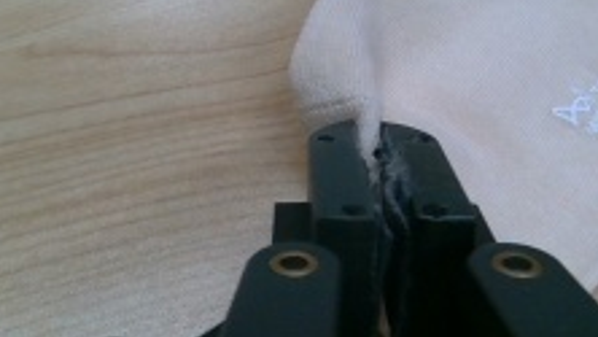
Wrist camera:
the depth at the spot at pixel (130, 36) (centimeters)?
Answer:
Seen from the camera, the spot at pixel (130, 36) lies at a depth of 13.0 centimeters.
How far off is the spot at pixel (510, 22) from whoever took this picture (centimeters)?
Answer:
Seen from the camera, the spot at pixel (510, 22) lies at a depth of 13.4 centimeters.
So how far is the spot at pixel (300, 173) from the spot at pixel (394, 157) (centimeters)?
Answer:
The spot at pixel (394, 157) lies at a distance from the spot at pixel (300, 173) of about 2.6 centimeters.
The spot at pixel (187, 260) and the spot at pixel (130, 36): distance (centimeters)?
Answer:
As the crow flies, the spot at pixel (187, 260) to the spot at pixel (130, 36) is 5.4 centimeters.
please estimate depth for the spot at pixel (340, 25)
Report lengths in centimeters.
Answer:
From where the picture was taken, the spot at pixel (340, 25) is about 11.5 centimeters away.
